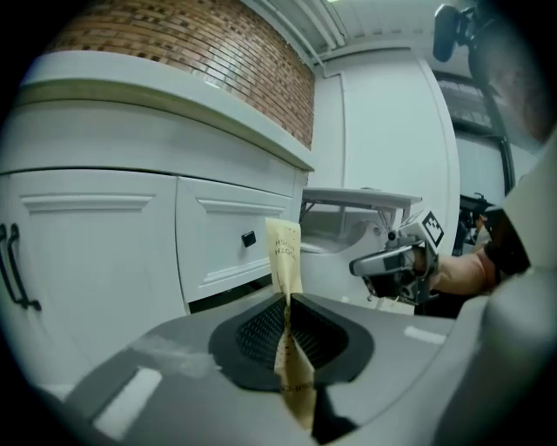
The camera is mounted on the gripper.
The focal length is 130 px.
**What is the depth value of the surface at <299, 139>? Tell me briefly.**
The surface at <299, 139> appears at a camera distance of 105.3 centimetres.

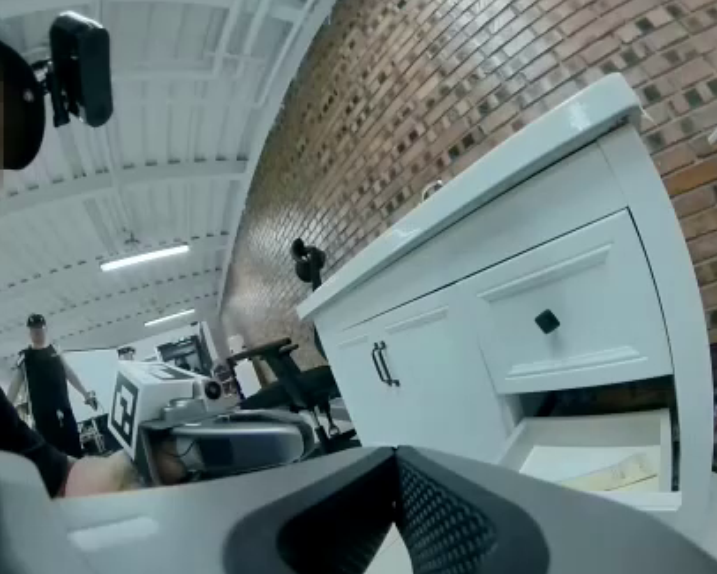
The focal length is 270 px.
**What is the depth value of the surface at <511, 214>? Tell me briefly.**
The surface at <511, 214> appears at a camera distance of 35.6 centimetres.

